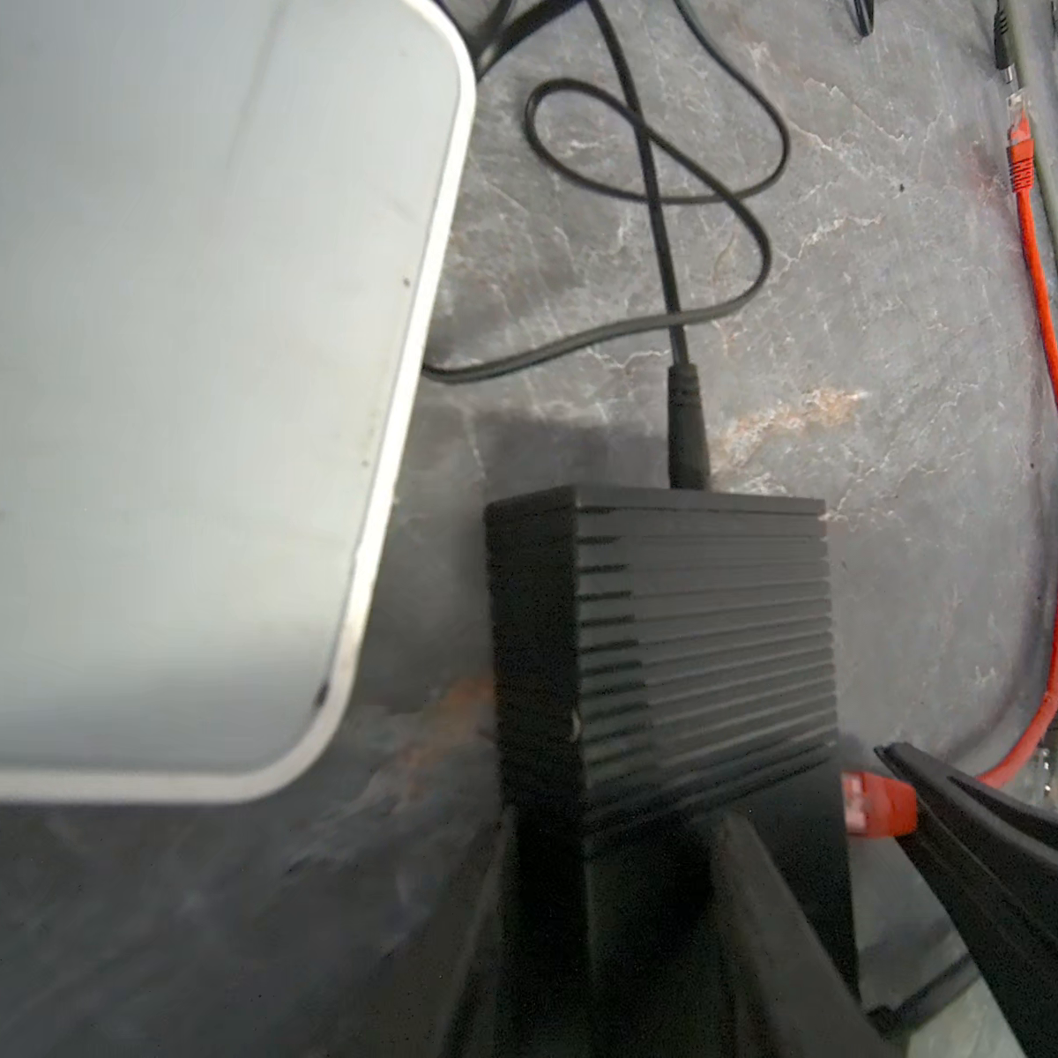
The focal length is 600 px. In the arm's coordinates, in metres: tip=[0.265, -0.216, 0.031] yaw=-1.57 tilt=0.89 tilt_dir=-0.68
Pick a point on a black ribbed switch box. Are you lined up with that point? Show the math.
Black ribbed switch box: pixel (659, 592)
Where the gripper would land if lowered straight down: (596, 865)
Gap right in the image: about 0.003 m
Gap up in the image: about 0.040 m
Image right, in the arm's axes = (cos(yaw), sin(yaw)) = (cos(-1.57), sin(-1.57)) = (0.001, -1.000)
Image up, in the arm's axes = (-sin(yaw), cos(yaw)) = (1.000, 0.001)
Move = gap right * image right + gap up * image up = 0.003 * (0.001, -1.000) + 0.040 * (1.000, 0.001) = (0.040, -0.003) m
New position = tip + move = (0.265, -0.216) + (0.040, -0.003) = (0.305, -0.219) m
Distance to move = sqrt(0.040^2 + (-0.003)^2) = 0.040 m
Lined up (within 0.02 m)? 0.040 >= 0.02, so no
